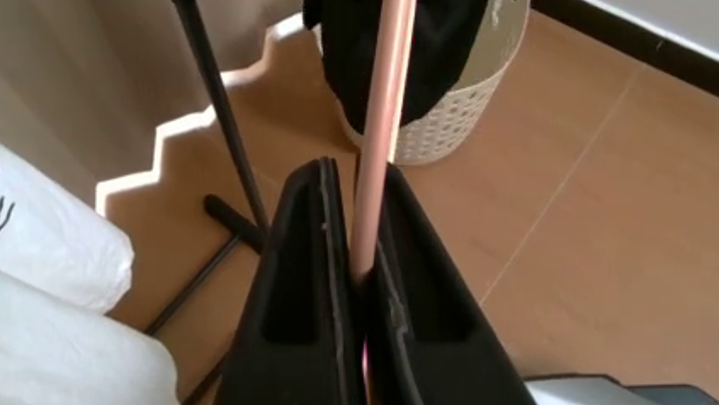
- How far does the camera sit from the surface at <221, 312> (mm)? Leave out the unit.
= 1127
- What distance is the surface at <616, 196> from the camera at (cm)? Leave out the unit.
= 127.3
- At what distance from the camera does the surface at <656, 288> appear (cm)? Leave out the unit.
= 118.0
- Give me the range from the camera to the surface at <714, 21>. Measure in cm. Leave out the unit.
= 127.3
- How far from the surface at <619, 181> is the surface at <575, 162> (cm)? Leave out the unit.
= 9.9
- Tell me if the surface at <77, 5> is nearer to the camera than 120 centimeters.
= Yes
